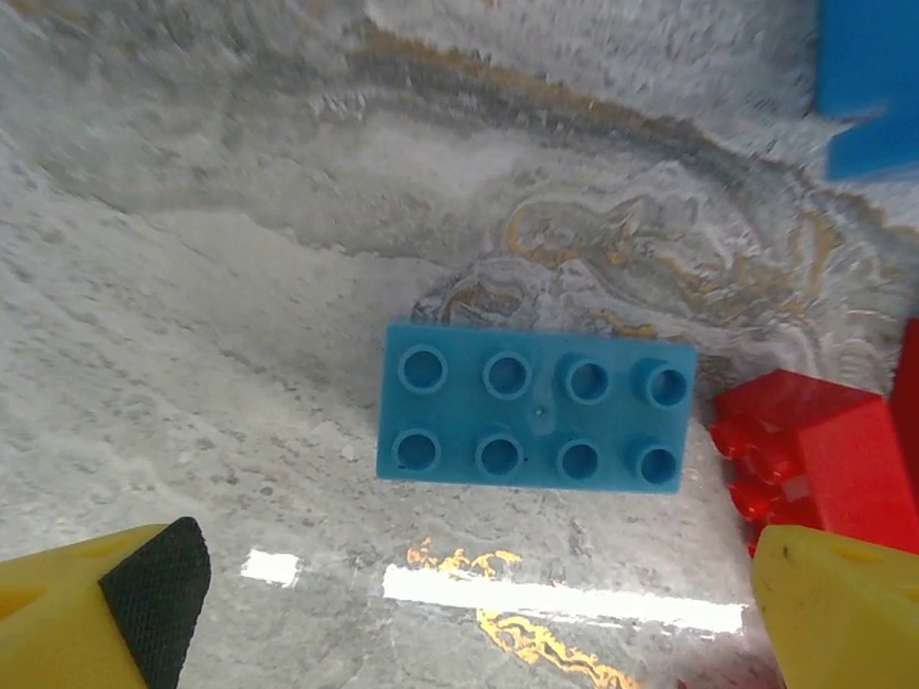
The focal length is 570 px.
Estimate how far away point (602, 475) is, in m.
0.12
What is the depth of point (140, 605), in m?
0.08
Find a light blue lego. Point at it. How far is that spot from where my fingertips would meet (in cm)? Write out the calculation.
Where the fingertips would meet: pixel (474, 557), depth ≈ 9.3 cm
Light blue lego: pixel (486, 408), depth ≈ 11.2 cm
Ahead = object depth - fingertip depth = 11.2 - 9.3 = 1.9 cm
Right of the fingertips ≈ 0.3 cm
Down from the fingertips ≈ -2.3 cm
Distance = √(ahead² + right² + down²) = √(1.9² + 0.3² + (-2.3)²) = 3.0 cm
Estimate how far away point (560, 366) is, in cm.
11.2
